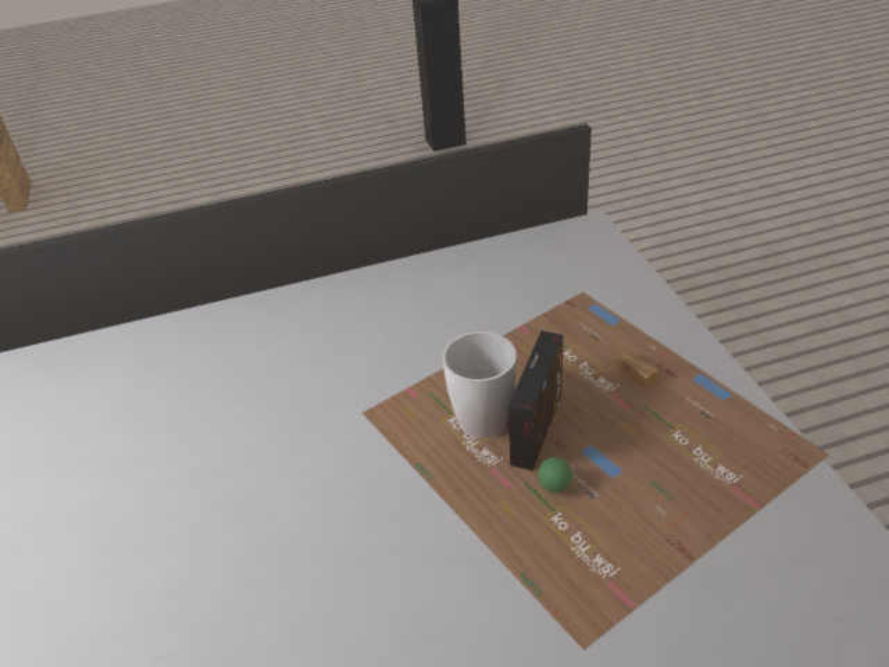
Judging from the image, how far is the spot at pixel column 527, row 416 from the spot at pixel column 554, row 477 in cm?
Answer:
8
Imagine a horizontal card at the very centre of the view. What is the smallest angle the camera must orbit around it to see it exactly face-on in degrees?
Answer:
50
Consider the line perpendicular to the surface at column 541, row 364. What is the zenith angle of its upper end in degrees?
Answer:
1
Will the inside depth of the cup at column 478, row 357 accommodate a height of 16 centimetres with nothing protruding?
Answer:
No.
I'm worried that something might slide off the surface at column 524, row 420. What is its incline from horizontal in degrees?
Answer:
90
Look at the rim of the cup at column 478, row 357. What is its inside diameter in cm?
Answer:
8
